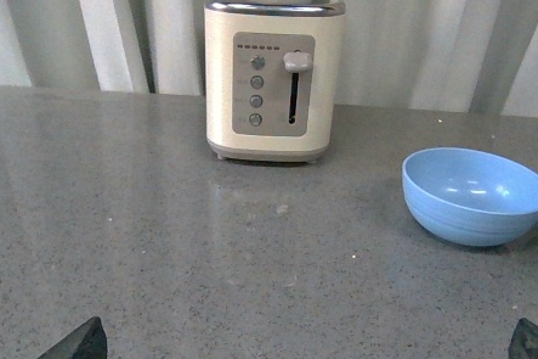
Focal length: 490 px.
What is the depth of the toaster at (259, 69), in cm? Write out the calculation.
Actual size ~ 14.2 cm
Endpoints: (205, 67), (336, 72)
Size in the image = sqrt((336 - 205)**2 + (72 - 67)**2) = 131 px
Depth = focal length * actual size / size in the image = 490 * 14.2 / 131 = 53.1 cm
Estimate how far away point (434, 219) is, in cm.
42.2
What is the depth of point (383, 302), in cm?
38.2
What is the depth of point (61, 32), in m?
0.778
